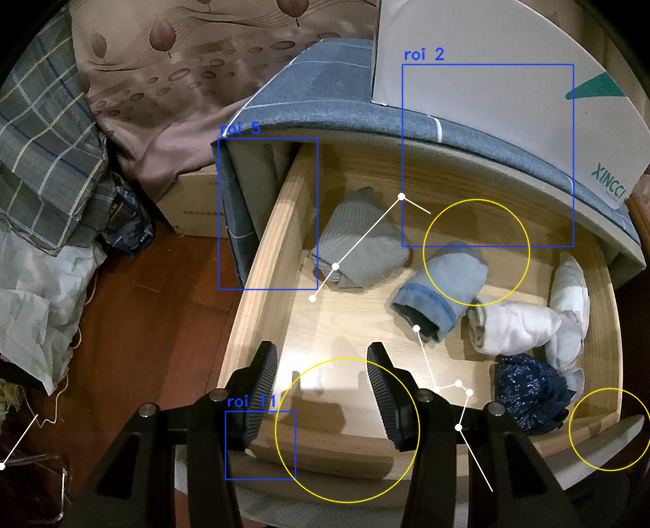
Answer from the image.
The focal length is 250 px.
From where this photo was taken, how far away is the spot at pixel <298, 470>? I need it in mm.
Relative to the camera, the spot at pixel <298, 470> sits at a depth of 104 millimeters.

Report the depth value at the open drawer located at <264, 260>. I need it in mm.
The open drawer located at <264, 260> lies at roughly 156 millimeters from the camera.

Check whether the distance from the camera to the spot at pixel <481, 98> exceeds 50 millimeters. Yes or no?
yes

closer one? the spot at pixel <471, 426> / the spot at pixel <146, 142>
Looking at the spot at pixel <471, 426> and the spot at pixel <146, 142>, the camera sits closer to the spot at pixel <471, 426>.

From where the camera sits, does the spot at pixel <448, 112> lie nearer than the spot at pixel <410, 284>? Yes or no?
yes

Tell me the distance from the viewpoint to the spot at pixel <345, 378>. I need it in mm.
The distance from the camera to the spot at pixel <345, 378> is 193 millimeters.

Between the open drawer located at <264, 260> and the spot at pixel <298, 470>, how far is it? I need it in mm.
The straight-line distance between the spot at pixel <298, 470> and the open drawer located at <264, 260> is 127 millimeters.

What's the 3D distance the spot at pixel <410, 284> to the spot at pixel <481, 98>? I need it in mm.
distance from the spot at pixel <410, 284> to the spot at pixel <481, 98> is roughly 155 millimeters

